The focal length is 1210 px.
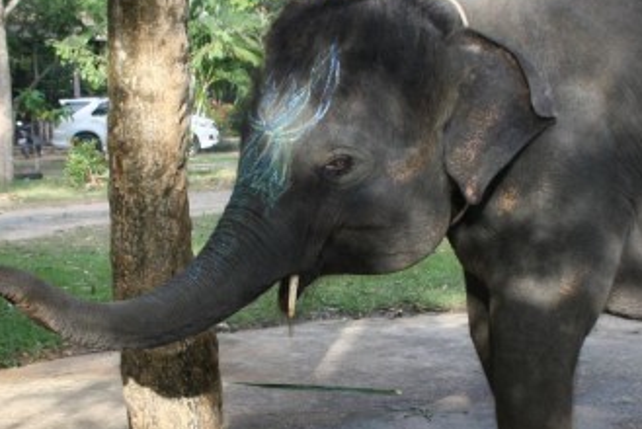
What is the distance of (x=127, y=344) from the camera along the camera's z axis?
11.6 feet

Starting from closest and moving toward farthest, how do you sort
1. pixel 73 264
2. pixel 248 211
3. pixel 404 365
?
1. pixel 248 211
2. pixel 404 365
3. pixel 73 264

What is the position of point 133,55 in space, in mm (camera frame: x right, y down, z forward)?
(-651, -551, 4257)

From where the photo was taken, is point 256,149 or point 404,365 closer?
point 256,149

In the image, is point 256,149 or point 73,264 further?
point 73,264

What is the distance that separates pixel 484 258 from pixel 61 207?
16.3 metres

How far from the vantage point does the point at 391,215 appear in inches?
165

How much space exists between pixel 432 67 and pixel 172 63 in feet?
2.97

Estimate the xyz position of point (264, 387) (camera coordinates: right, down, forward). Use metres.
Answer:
(-0.33, 1.02, 7.14)

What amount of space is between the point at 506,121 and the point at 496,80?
16 cm

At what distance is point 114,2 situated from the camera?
4.27 m

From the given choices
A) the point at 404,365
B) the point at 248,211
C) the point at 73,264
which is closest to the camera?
the point at 248,211

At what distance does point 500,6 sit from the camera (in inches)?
180

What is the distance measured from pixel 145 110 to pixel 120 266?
22.2 inches

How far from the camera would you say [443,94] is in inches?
169

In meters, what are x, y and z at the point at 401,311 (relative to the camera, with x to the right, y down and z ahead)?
(0.65, 0.79, 9.88)

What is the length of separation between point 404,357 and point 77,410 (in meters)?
2.27

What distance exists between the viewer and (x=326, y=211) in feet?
13.6

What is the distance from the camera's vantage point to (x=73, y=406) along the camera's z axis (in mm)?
6844

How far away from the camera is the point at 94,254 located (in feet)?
44.3

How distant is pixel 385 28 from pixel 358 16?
0.34 ft

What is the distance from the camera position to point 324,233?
416 centimetres

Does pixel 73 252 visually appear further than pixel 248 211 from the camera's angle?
Yes
